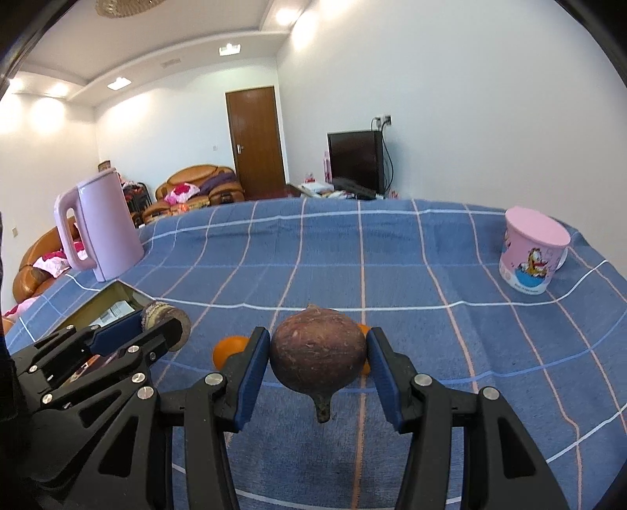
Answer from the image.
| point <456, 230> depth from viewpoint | 31.0cm |
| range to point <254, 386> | 8.4cm |
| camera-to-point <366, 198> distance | 161.9cm |
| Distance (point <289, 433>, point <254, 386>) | 8.3cm |
